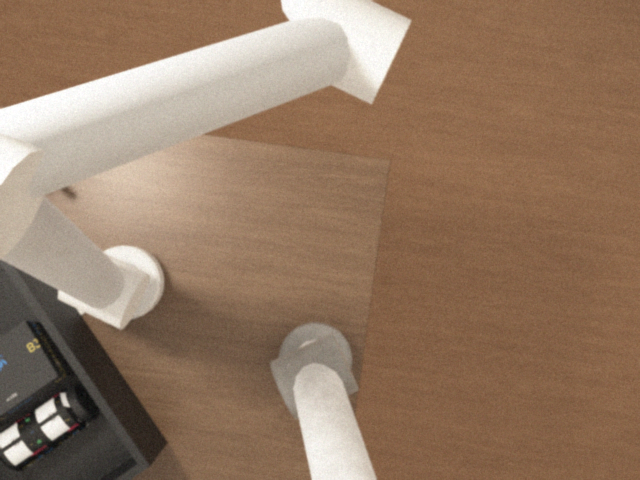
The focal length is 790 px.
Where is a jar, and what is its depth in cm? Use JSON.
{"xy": [47, 427], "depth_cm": 107.1}
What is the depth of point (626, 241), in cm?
208.6
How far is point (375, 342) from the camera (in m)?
2.087
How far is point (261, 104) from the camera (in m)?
0.608
